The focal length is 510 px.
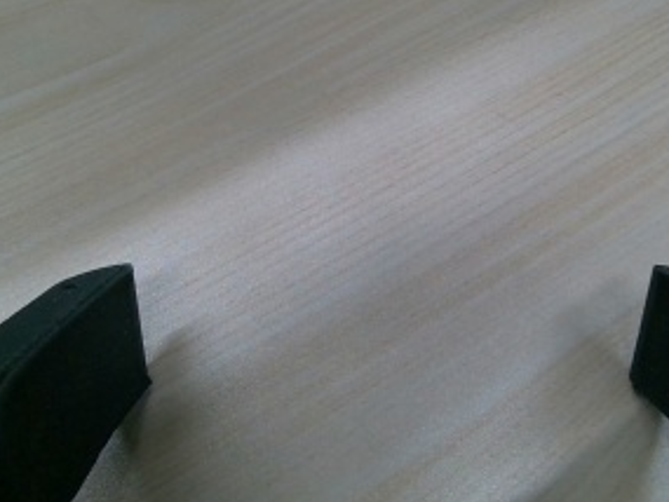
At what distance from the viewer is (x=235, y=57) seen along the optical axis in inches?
5.48

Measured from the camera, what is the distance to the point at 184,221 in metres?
0.117

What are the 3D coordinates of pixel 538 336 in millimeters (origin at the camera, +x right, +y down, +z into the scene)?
(42, 18, 105)

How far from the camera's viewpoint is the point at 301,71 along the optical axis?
137 millimetres

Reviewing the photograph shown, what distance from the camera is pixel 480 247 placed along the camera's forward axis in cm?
11.4

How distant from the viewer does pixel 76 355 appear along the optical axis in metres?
0.071

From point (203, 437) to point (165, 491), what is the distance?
0.037 ft

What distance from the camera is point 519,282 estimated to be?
0.361 feet

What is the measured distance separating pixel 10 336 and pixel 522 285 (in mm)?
94

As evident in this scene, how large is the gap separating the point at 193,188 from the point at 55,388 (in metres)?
0.064

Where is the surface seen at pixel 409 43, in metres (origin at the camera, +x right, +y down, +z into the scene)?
(0.021, -0.057, 0.141)

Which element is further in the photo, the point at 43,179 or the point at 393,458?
the point at 43,179

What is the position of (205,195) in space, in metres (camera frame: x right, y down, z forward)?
(-0.030, -0.013, 0.120)

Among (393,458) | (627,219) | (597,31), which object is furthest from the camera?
(597,31)

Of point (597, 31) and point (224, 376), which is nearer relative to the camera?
point (224, 376)

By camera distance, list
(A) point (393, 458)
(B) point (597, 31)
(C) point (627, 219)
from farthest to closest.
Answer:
(B) point (597, 31), (C) point (627, 219), (A) point (393, 458)

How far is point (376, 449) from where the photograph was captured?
96mm

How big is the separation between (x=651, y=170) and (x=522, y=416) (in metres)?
0.070

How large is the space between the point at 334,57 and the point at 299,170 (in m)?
0.038

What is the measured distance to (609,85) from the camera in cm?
13.4

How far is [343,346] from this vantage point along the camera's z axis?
0.343ft

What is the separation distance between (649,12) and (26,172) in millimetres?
174

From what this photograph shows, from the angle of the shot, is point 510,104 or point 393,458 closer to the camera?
point 393,458
